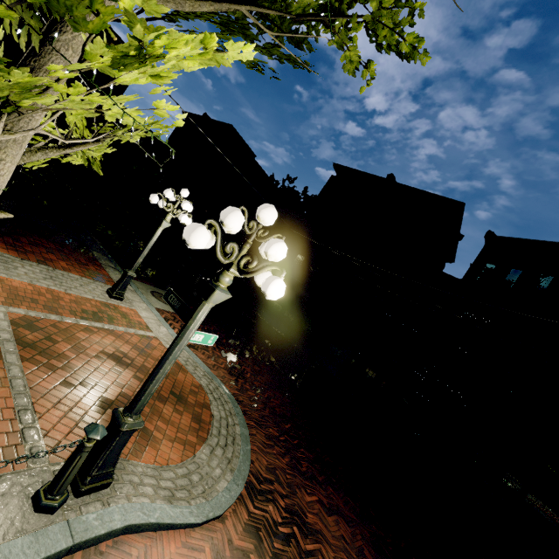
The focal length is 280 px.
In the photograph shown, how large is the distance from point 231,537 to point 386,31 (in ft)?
21.5

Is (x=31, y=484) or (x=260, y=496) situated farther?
(x=260, y=496)

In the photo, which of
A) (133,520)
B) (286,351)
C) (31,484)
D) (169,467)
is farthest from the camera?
(286,351)

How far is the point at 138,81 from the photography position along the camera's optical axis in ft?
5.03

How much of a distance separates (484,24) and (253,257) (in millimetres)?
112195

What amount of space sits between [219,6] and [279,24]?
2.12 ft

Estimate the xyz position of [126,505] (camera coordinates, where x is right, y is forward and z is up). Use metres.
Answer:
(-1.72, 3.13, -2.53)

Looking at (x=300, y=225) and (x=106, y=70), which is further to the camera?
(x=300, y=225)

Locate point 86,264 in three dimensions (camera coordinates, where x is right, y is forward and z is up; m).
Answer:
(-6.22, 8.98, 0.49)

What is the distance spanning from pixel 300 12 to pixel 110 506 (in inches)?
230

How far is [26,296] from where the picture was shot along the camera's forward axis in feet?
18.1

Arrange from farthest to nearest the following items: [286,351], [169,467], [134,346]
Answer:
[286,351] → [134,346] → [169,467]

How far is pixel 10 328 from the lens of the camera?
4457 mm

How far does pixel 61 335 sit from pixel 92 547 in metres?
3.56

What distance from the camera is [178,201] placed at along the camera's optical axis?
26.1ft

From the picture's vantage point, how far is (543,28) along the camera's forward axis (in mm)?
67438

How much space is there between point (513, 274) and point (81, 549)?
23267mm

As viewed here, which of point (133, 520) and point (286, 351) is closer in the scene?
point (133, 520)

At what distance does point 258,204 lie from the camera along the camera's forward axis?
23.0 meters

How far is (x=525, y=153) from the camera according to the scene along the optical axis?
7225 centimetres

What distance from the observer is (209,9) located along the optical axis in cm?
265

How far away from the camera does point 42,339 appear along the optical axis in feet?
15.5

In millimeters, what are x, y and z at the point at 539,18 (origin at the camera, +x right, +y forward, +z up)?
(62928, 67688, 63140)
